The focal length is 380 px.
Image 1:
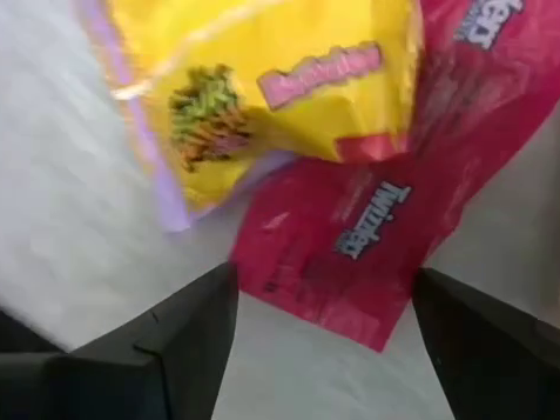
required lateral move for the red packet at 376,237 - right
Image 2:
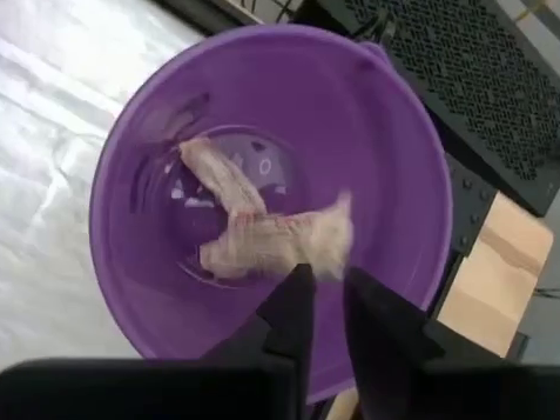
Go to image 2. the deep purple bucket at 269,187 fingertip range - 5.6 inches
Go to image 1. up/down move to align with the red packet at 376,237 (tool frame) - 0.6 inches up
